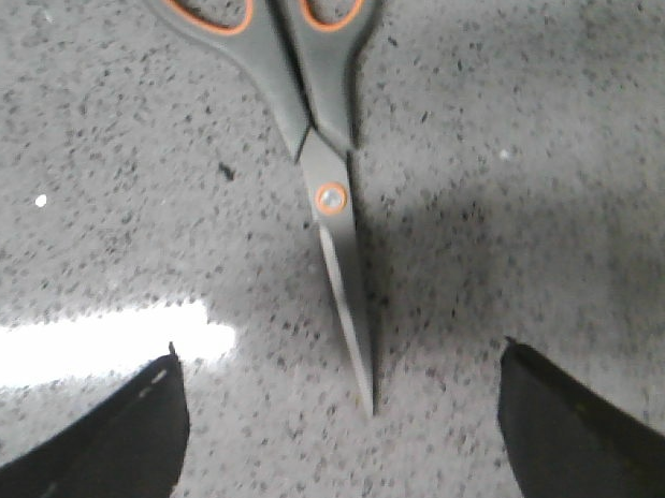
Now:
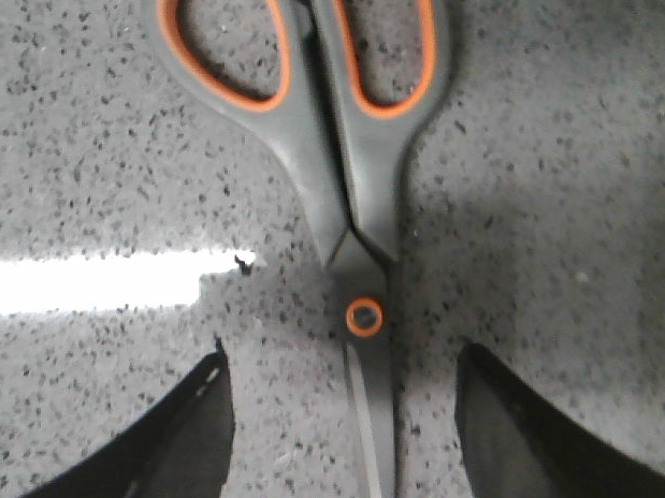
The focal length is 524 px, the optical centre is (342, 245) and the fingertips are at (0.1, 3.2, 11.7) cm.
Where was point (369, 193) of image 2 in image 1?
[323, 92]
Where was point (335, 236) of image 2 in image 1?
[300, 132]
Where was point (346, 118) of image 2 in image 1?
[300, 35]
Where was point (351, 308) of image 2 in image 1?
[319, 192]
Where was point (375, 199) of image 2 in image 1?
[329, 96]
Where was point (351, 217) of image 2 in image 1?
[312, 116]
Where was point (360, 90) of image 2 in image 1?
[309, 13]
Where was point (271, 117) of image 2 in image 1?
[240, 38]
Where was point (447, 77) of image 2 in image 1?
[376, 0]
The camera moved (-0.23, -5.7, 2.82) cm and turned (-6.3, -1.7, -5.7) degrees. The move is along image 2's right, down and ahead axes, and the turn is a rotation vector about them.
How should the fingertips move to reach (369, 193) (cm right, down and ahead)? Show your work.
In image 1: (323, 92)
Lens distortion: small
Without the rotation = (323, 92) rotated by (6.3, 1.7, 5.7) degrees = (357, 27)
Shift in y = 27 − 193 = -166 px
Pixels from centre = 27 − 245 = -218 px
Depth = (focal length × move down − pixels from centre × move ahead) / shift = (524 × (-5.7) − (-218) × 2.82) / (-166) = (-2986.8 − (-614.76)) / (-166) = -2372.04 / (-166) = 14.3 cm
Right of the camera = (x − centre x) × depth / focal length = (369 − 342) × 14.3 / 524 = 0.7 cm
Down from the camera = (y − centre y) × depth / focal length = (193 − 245) × 14.3 / 524 = -1.4 cm
From the fingertips = (right, down, depth) − fingertips = (0.7, -1.4, 14.3) − (0.1, 3.2, 11.7) = (0.6, -4.6, 2.6) cm
If I closed now, would that point be between the fingertips? no
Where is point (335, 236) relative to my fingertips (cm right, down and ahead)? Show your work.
In image 1: (300, 132)
Lens distortion: small
Without the rotation = (300, 132) rotated by (6.3, 1.7, 5.7) degrees = (329, 67)
Shift in y = 67 − 236 = -169 px
Pixels from centre = 67 − 245 = -178 px
Depth = (focal length × move down − pixels from centre × move ahead) / shift = (524 × (-5.7) − (-178) × 2.82) / (-169) = (-2986.8 − (-501.96)) / (-169) = -2484.84 / (-169) = 14.7 cm
Right of the camera = (x − centre x) × depth / focal length = (335 − 342) × 14.7 / 524 = -0.2 cm
Down from the camera = (y − centre y) × depth / focal length = (236 − 245) × 14.7 / 524 = -0.3 cm
From the fingertips = (right, down, depth) − fingertips = (-0.2, -0.3, 14.7) − (0.1, 3.2, 11.7) = (-0.3, -3.5, 3.0) cm
If I closed now, would that point be between the fingertips? no
